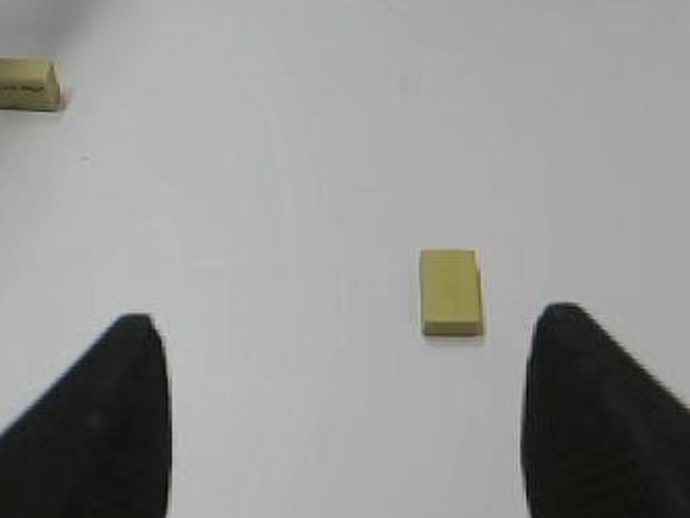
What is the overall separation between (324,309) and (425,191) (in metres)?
0.069

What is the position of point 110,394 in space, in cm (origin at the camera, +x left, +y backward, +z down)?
(2.2, -9.8, 1.3)

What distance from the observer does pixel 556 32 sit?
0.468 m

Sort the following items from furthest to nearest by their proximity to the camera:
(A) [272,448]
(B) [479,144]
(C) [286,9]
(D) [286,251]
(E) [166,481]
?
(C) [286,9] → (B) [479,144] → (D) [286,251] → (A) [272,448] → (E) [166,481]

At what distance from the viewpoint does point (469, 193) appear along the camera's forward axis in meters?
0.416

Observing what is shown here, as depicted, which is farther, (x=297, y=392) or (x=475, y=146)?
(x=475, y=146)

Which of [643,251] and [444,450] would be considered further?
[643,251]

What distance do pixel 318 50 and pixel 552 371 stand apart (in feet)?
1.210

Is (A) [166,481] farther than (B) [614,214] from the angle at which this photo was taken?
No

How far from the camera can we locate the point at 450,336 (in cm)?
38.0

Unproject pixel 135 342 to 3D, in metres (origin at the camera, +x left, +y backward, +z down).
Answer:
(0.022, -0.109, 0.009)

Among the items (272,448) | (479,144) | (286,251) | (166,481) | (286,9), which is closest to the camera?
(166,481)

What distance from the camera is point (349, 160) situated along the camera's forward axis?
1.392 ft

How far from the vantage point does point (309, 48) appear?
0.460 meters

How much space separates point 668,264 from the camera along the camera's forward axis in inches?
15.69

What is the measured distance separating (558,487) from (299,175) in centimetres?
31.9

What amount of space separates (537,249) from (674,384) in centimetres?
7.1

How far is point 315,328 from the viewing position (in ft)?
1.251

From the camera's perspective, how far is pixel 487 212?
411 mm

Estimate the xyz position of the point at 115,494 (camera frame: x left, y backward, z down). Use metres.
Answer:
(0.021, -0.098, 0.022)

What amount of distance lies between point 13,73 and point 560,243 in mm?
236

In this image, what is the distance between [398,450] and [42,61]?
219mm

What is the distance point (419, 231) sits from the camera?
0.405 metres
